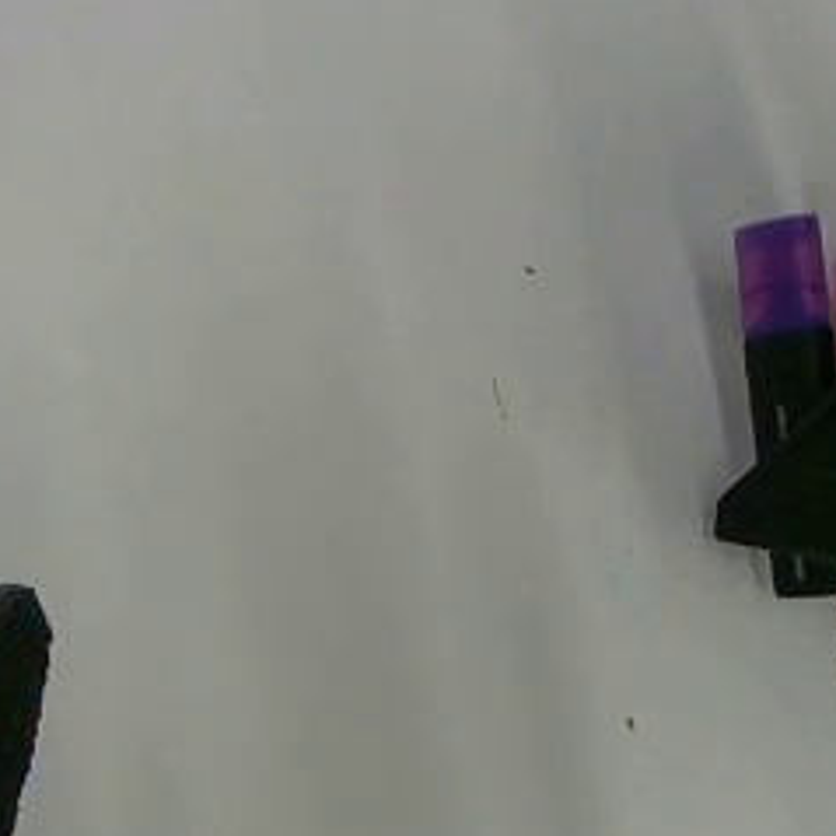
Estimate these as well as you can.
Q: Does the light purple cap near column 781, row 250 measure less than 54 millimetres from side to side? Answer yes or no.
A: Yes
